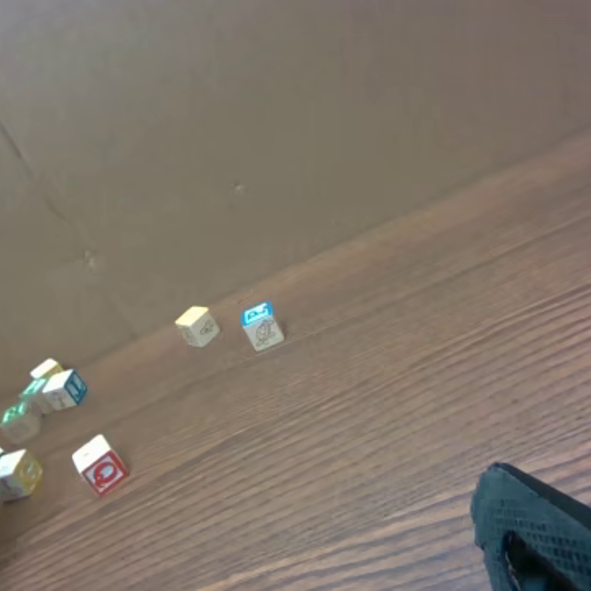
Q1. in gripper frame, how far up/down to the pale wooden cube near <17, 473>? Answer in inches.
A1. 10.5 inches down

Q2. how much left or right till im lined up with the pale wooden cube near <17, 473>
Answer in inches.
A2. 7.2 inches left

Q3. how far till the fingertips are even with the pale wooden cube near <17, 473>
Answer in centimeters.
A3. 28.6 centimeters

